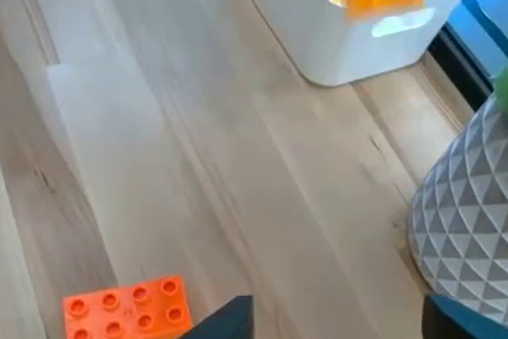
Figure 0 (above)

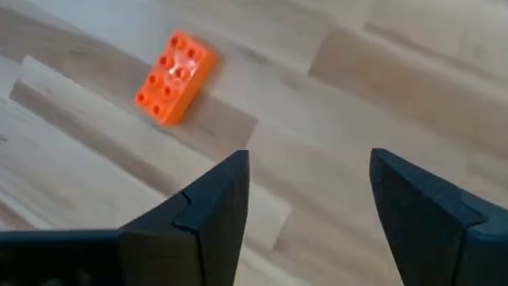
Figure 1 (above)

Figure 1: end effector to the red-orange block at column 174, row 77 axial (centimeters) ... 12.7
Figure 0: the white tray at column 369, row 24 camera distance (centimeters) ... 32.1
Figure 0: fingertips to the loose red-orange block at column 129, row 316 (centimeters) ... 17.1
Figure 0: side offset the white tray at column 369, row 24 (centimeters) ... right: 3.8
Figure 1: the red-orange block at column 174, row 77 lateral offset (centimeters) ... left: 8.8
